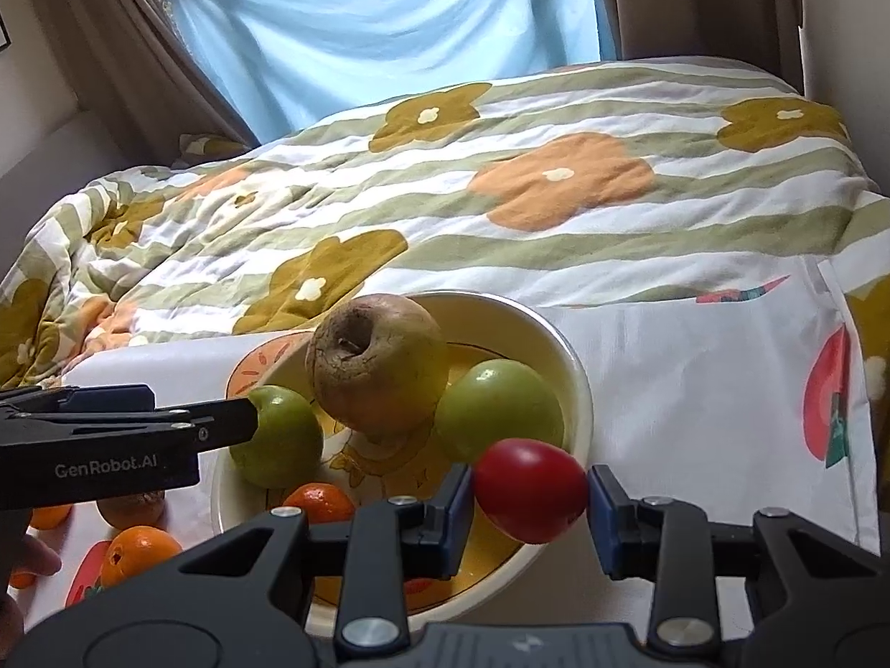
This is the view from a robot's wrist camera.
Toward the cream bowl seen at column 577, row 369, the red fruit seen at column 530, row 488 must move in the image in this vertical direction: up.
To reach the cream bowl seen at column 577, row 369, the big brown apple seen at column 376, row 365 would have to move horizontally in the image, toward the right.
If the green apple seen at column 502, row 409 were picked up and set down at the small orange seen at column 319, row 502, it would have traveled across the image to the left.
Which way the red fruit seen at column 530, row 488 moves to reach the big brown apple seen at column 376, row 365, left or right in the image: left.
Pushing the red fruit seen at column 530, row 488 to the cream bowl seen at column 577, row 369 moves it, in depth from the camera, farther
